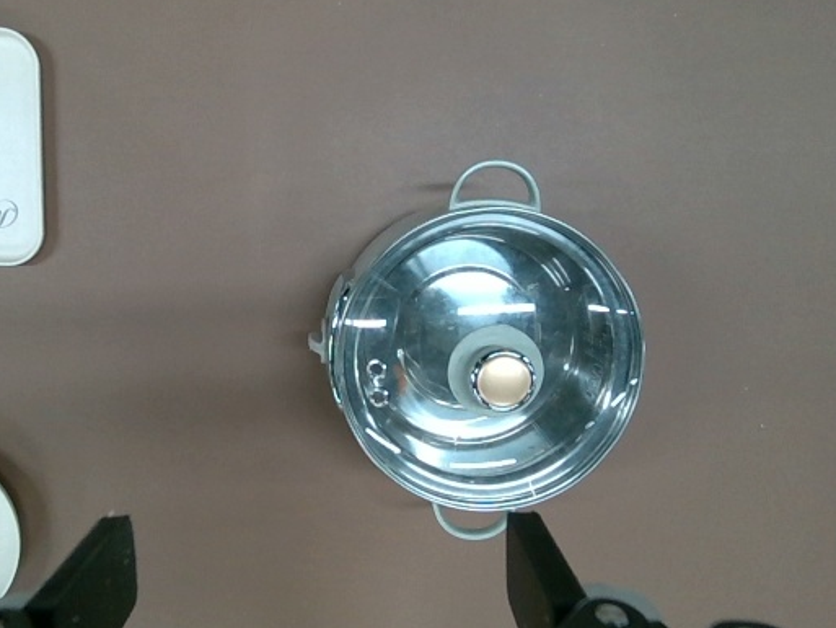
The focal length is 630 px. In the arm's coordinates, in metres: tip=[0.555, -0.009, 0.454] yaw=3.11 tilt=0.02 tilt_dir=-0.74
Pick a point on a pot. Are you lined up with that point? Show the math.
Pot: pixel (479, 344)
Spot straight below the gripper: (352, 324)
Error right in the image ≈ 0.094 m
Error up in the image ≈ -0.009 m
Image right, in the arm's axes = (cos(yaw), sin(yaw)) = (cos(3.11), sin(3.11)) = (-1.000, 0.032)
Image up, in the arm's axes = (-sin(yaw), cos(yaw)) = (-0.032, -1.000)
Move = error right × image right + error up × image up = 0.094 × (-1.000, 0.032) + (-0.009) × (-0.032, -1.000) = (-0.094, 0.012) m
New position = tip + move = (0.555, -0.009) + (-0.094, 0.012) = (0.461, 0.003) m
Length of the move = √((-0.094)² + 0.012²) = 0.095 m
Lined up (within 0.02 m)? 0.095 ≥ 0.02, so no
